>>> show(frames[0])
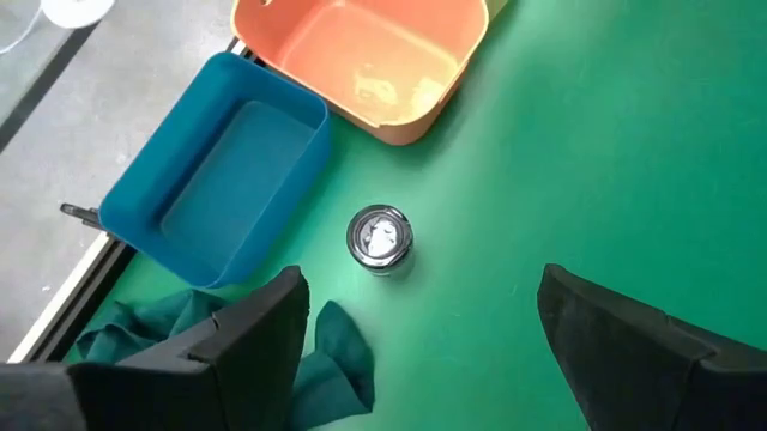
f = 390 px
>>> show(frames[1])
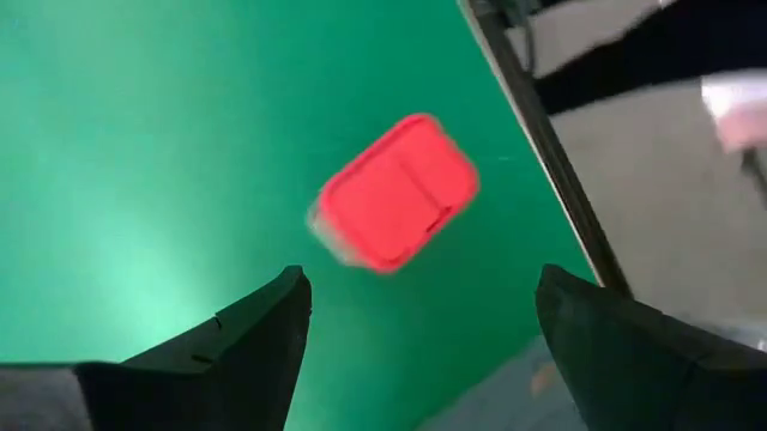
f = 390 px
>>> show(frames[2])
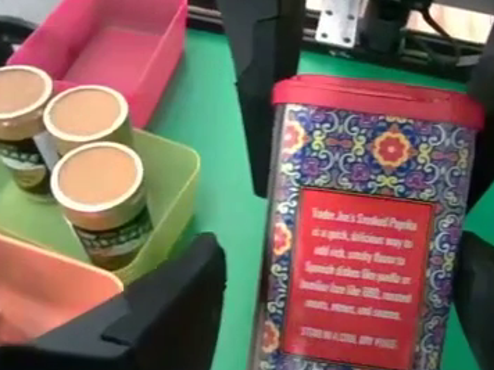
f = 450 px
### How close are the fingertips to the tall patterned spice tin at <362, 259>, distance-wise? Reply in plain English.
Close to 1.5 centimeters.

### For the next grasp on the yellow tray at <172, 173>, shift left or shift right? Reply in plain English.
Easy: left.

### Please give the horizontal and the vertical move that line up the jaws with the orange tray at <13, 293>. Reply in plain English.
Move the gripper 22.8 centimeters left and 14.5 centimeters down.

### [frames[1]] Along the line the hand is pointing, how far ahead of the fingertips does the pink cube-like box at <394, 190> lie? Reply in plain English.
6.3 centimeters forward.

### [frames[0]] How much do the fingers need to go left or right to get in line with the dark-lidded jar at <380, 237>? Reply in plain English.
1.5 centimeters left, approximately.

